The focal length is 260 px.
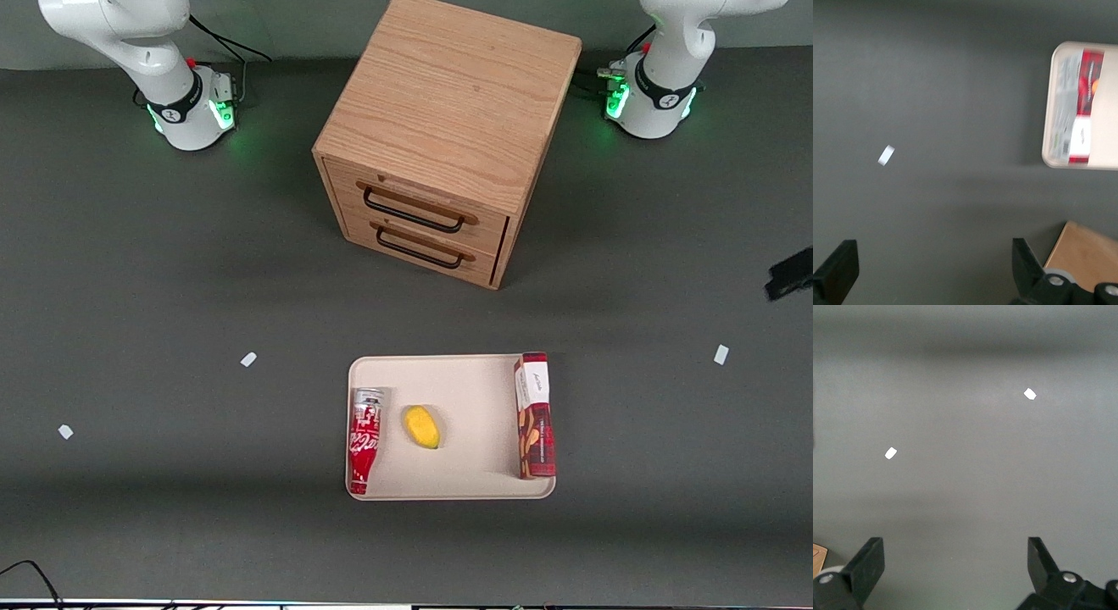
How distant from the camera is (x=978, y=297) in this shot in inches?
24.92

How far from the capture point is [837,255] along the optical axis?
122 mm

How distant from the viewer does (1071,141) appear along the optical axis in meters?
0.531

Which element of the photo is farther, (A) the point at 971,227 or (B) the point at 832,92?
(A) the point at 971,227

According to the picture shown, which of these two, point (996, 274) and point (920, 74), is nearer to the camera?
point (920, 74)

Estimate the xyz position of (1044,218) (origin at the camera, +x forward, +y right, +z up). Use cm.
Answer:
(62.5, 18.5, -15.6)

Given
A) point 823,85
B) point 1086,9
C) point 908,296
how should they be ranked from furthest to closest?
point 908,296 > point 1086,9 > point 823,85

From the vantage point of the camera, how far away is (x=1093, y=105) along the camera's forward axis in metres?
0.601

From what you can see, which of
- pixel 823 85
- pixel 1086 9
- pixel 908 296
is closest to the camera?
pixel 823 85

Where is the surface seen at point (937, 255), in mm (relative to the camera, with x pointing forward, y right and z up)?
(606, -65, -239)

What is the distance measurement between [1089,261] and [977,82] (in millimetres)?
423

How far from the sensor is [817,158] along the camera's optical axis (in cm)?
54.5

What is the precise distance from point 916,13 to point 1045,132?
368 mm

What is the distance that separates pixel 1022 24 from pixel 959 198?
1.295ft

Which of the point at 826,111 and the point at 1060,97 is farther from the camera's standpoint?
the point at 1060,97

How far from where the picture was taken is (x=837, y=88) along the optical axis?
20.91 inches

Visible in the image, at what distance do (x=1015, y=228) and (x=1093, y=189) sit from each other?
0.666 feet

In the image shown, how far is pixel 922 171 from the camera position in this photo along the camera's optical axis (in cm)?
57.6

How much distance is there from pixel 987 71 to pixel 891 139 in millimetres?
249

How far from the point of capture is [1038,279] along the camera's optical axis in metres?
0.108

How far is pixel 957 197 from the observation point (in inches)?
23.34

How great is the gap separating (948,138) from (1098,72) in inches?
12.22

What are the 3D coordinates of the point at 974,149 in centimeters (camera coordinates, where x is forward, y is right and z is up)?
(58.2, 1.8, 0.7)
